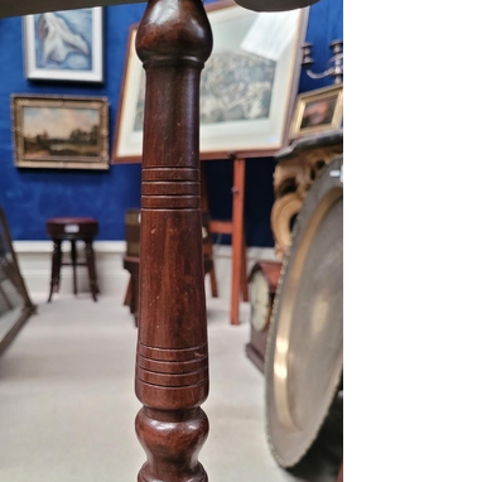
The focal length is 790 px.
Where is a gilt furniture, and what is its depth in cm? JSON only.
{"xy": [298, 181], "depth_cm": 323.7}
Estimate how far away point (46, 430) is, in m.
2.76
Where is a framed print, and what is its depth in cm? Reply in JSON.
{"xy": [229, 83], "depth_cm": 404.3}
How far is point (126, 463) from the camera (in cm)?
257.8
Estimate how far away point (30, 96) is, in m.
4.59
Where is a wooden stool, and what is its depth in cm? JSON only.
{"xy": [72, 236], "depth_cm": 431.2}
